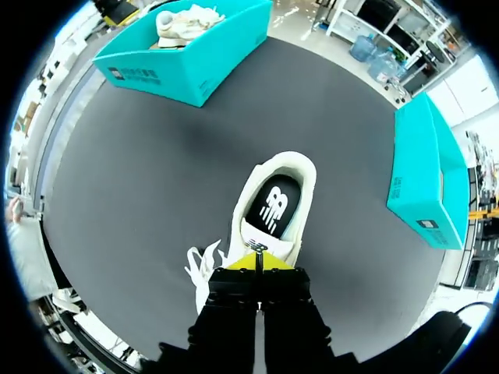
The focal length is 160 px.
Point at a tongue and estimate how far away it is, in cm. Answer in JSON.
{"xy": [255, 239], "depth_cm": 14.8}
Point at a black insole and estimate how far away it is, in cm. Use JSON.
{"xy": [270, 212], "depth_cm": 21.7}
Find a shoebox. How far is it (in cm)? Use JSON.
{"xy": [185, 74], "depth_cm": 17.3}
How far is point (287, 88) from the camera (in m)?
0.287
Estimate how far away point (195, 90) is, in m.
0.216
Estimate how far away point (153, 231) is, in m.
0.233
